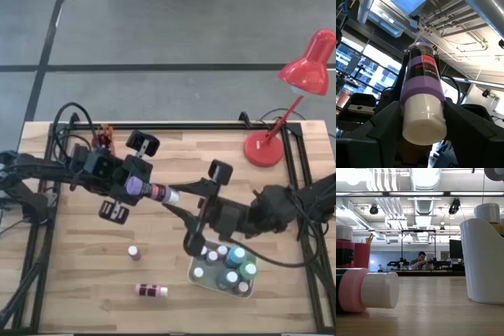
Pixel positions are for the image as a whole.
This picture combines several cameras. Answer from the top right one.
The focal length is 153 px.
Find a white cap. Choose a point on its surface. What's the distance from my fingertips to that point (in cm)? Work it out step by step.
Where the fingertips would meet: at (425, 108), depth ≈ 10.9 cm
White cap: at (423, 122), depth ≈ 8.7 cm
Forward = object depth - fingertip depth = 8.7 - 10.9 = -2.2 cm
Right of the fingertips ≈ -0.4 cm
Down from the fingertips ≈ 0.4 cm
Distance = sqrt(forward^2 + right^2 + down^2) = sqrt((-2.2)^2 + (-0.4)^2 + 0.4^2) = 2.3 cm
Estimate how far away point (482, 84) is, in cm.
407.6
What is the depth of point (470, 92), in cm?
477.7
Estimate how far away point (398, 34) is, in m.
4.287
